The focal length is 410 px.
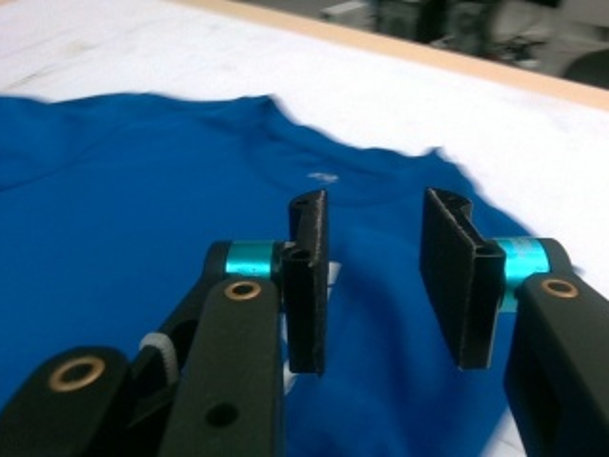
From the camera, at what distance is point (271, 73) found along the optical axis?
1.129 ft

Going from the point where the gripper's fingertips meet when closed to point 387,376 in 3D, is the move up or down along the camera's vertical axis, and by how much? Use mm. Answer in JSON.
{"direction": "down", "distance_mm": 49}

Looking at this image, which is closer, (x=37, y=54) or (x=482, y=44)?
(x=37, y=54)

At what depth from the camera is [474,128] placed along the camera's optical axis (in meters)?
0.277

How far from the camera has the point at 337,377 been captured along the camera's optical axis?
0.161m

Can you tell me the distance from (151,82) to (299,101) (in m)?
0.128

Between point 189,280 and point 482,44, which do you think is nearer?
point 189,280

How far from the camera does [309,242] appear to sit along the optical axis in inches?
3.34

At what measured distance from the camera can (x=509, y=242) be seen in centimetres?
8.4

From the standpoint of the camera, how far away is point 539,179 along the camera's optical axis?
0.241 m

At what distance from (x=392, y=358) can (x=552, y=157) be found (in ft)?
0.601

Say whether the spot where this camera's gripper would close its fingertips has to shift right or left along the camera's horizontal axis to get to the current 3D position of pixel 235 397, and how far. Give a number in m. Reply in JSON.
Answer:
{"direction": "left", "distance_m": 0.026}

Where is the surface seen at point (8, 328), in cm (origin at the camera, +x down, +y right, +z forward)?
(4.4, -13.0, 19.0)

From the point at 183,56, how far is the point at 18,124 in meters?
0.144

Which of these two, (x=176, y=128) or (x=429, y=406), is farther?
(x=176, y=128)

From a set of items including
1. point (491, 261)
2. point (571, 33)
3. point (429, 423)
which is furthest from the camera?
point (571, 33)

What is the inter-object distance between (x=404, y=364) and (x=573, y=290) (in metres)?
0.102

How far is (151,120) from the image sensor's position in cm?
29.7

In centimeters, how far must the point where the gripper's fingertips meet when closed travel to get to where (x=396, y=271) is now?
8.7

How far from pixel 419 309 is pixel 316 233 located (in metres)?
0.106

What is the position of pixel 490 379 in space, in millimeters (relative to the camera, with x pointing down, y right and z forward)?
(58, 71, 153)

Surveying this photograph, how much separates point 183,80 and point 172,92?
0.019 metres

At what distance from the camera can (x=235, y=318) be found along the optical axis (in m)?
0.067

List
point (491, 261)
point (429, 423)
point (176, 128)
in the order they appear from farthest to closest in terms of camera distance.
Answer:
point (176, 128) → point (429, 423) → point (491, 261)

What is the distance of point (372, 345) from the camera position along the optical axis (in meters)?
0.168

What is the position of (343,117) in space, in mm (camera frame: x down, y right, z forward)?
(-79, 28, 294)

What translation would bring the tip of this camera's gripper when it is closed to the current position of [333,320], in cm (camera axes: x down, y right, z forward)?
(3.1, -0.4, 6.7)
